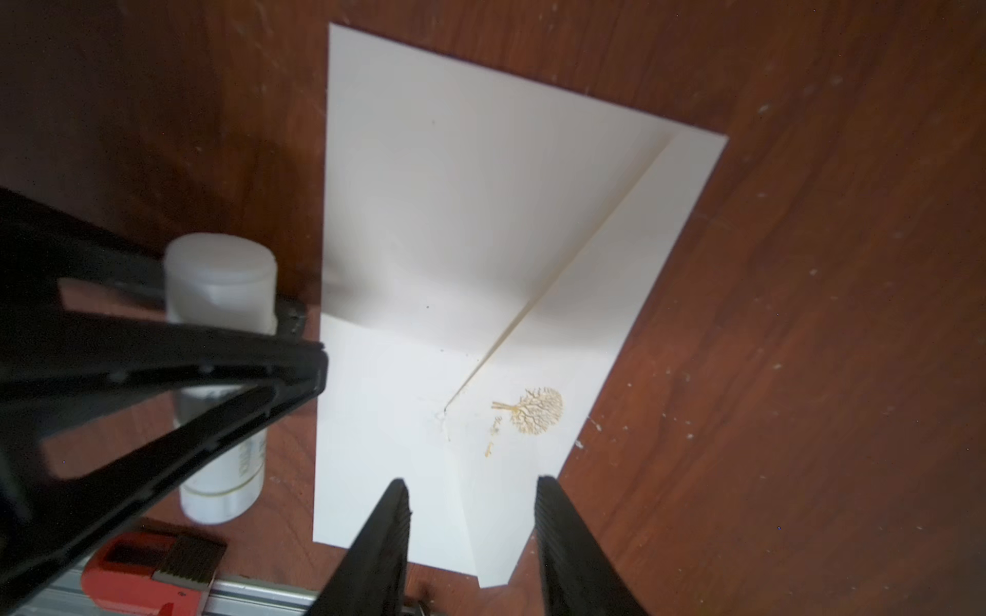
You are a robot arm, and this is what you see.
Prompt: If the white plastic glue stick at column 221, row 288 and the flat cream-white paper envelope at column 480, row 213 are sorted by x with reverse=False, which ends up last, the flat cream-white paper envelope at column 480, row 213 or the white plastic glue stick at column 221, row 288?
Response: the flat cream-white paper envelope

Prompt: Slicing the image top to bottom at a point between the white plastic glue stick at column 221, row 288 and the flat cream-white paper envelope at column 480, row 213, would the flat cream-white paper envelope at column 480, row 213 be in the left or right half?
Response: right

